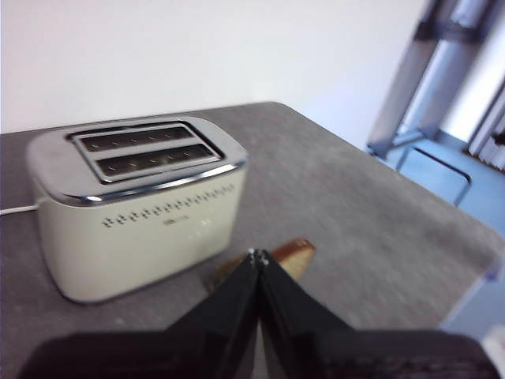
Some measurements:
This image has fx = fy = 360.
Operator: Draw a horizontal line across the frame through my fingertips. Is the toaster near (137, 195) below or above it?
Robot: above
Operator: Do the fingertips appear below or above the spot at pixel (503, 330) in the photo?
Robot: above
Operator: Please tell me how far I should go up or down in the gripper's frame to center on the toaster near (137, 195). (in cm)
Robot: down 6.6cm
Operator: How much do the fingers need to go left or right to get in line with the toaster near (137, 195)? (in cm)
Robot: left 12.7cm
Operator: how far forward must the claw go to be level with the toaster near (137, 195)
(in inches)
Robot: 9.3in
